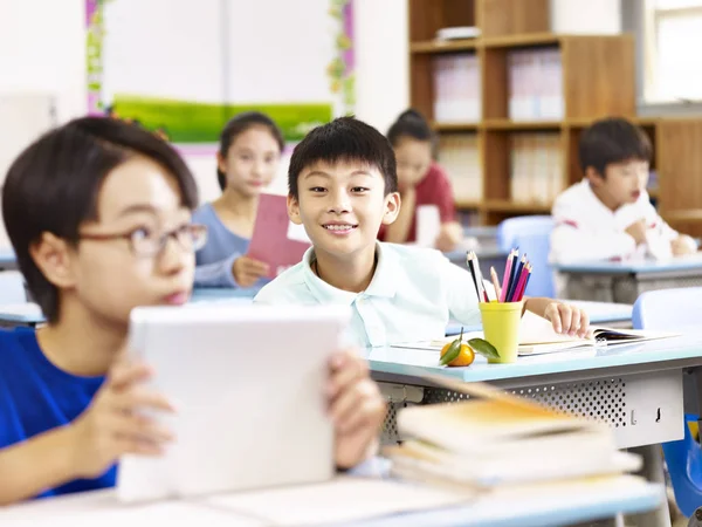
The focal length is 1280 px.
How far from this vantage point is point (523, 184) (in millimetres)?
7266

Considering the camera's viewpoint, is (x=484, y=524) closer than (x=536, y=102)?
Yes

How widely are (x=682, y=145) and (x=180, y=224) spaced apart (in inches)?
209

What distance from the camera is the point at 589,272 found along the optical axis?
4.79 m

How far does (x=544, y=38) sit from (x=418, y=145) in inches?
58.5

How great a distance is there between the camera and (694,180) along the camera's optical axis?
20.7ft

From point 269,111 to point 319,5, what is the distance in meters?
0.66

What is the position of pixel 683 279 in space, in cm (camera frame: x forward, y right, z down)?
(474, 123, 6)

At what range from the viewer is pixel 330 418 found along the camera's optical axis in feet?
4.20

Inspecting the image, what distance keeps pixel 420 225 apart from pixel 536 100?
6.09 ft

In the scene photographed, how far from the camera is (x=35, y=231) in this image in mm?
1408

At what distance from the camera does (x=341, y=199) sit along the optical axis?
104 inches

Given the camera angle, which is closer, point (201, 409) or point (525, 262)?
point (201, 409)

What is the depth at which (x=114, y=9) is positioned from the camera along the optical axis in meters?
6.11

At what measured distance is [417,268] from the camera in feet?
8.99

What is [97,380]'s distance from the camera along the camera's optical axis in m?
1.45

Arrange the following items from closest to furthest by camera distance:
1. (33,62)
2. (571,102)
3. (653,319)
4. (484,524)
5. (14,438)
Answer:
(484,524)
(14,438)
(653,319)
(33,62)
(571,102)

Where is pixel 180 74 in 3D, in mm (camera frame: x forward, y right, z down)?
(6355, -845, -938)

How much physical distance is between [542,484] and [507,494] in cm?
4

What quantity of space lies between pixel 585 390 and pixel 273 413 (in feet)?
4.38

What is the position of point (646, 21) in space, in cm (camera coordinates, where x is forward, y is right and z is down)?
(689, 159, -130)

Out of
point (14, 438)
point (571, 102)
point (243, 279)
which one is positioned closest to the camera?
point (14, 438)
